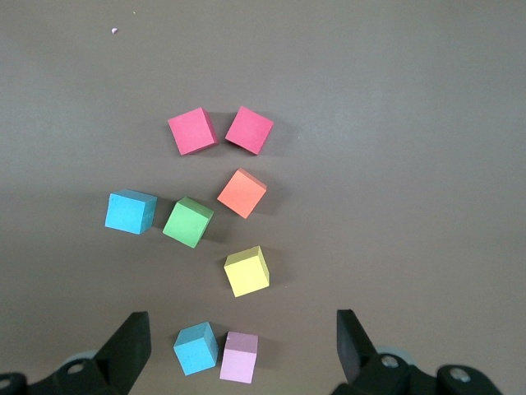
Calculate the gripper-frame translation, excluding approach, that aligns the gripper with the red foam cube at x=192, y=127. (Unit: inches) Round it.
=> 4 in to the left; 5 in up
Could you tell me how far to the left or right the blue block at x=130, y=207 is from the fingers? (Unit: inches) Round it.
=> 8 in to the left
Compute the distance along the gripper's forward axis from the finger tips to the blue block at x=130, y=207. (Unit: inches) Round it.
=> 15 in
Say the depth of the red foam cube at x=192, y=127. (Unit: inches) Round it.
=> 20 in
